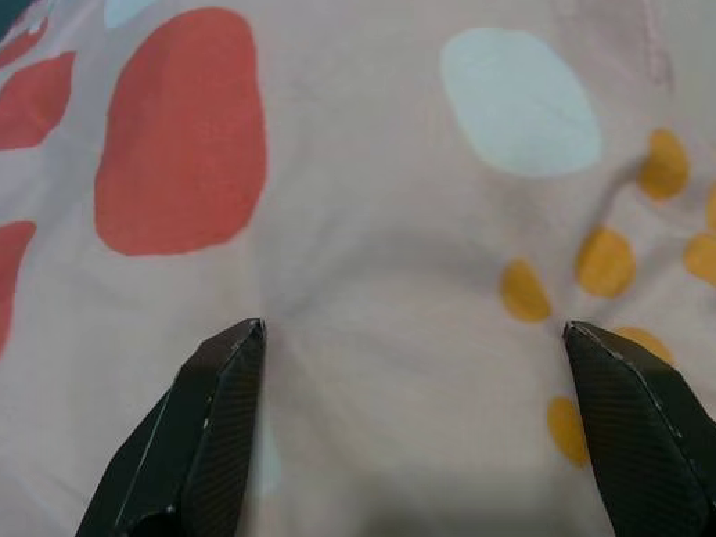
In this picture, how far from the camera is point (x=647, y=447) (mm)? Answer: approx. 78 mm
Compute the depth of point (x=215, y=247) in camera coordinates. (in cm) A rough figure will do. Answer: approx. 12 cm
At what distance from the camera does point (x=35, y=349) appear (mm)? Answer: approx. 125 mm
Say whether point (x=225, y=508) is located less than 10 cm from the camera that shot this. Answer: yes
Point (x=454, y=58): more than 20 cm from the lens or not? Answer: no
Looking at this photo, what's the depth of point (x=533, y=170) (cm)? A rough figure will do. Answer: approx. 12 cm
